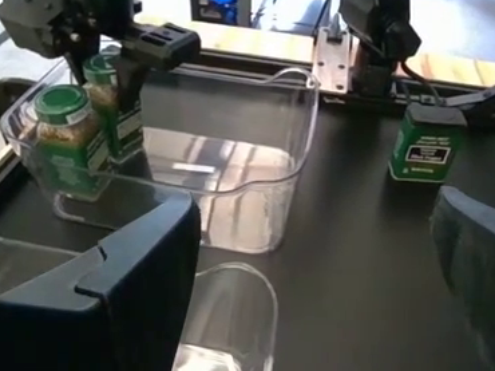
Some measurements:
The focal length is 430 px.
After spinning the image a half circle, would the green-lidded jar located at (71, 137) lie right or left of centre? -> right
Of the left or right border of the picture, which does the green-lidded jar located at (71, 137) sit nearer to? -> left
